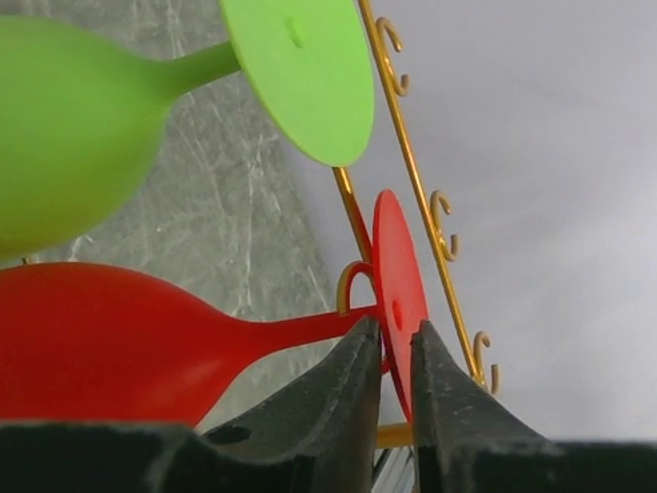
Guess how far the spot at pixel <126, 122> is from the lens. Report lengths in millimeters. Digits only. 186
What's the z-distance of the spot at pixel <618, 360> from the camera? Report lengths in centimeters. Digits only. 74.6
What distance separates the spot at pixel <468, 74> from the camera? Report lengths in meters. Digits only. 0.712
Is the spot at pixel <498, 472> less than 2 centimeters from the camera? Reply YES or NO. NO
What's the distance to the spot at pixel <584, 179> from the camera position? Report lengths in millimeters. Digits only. 692
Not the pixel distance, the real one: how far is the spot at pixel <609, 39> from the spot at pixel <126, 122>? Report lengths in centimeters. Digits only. 62.5
